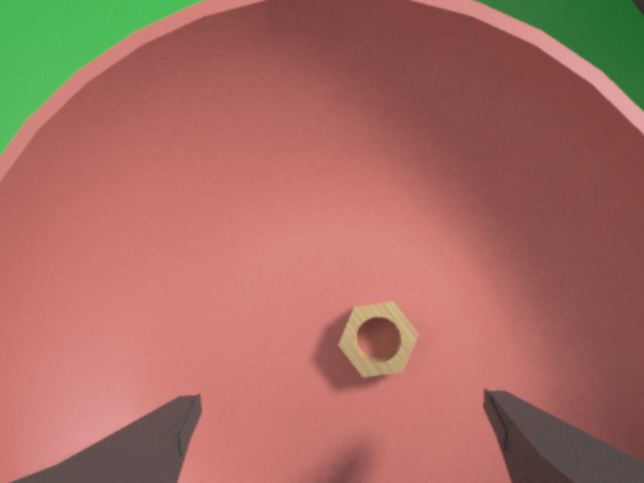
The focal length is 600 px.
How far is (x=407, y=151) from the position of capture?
0.142 m

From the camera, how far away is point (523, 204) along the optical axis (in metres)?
0.136

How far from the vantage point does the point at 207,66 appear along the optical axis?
129 millimetres

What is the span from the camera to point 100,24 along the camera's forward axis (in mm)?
159

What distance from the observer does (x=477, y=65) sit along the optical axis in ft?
0.409

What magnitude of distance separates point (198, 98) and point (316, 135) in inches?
1.10

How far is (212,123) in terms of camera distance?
138mm

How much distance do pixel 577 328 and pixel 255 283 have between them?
76 mm

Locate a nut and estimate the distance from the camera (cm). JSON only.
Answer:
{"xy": [382, 362], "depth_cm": 13.6}

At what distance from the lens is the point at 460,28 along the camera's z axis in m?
0.119

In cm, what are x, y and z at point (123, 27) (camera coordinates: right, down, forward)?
(-5.1, -5.5, 15.9)

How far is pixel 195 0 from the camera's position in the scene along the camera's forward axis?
15.8 centimetres

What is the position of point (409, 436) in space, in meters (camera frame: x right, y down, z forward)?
(0.021, 0.047, 0.143)

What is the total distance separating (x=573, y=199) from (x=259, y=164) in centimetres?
7.2

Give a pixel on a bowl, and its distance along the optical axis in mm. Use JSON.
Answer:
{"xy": [315, 210], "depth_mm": 148}
